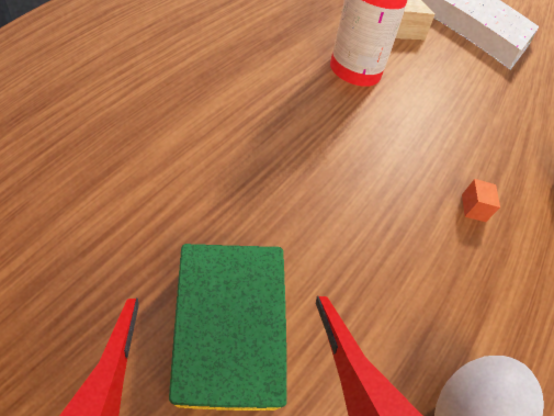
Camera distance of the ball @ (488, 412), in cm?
about 16.3cm
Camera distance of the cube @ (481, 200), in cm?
about 28.3cm
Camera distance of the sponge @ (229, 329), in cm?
about 19.8cm
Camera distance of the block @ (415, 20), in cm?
about 41.4cm
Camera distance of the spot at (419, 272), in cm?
about 26.8cm
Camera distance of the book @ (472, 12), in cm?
about 44.9cm
